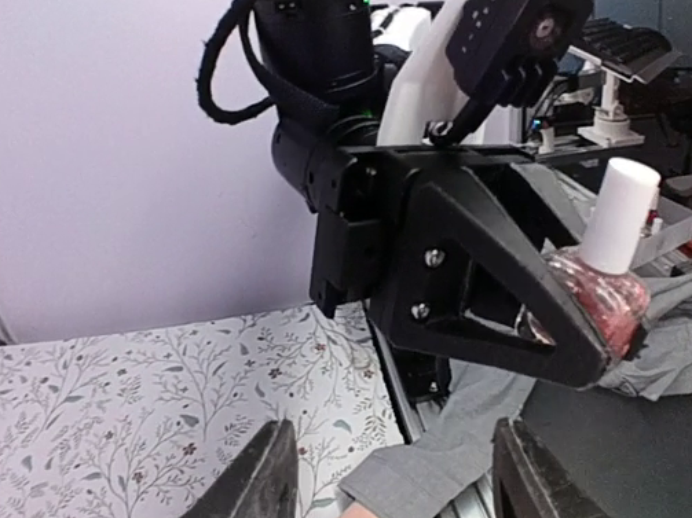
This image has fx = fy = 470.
hand-cam up/down offset from the gripper axis to the bottle near column 592, row 269 - 17 millimeters up.
fingertip-to-white cap near column 610, row 242 distance - 76 millimeters.
end-effector offset to the grey garment near column 405, row 482 - 10 millimeters right, then 321 millimeters down, then 180 millimeters forward.
L/R of the bottle near column 592, row 269 w.r.t. gripper - Right.
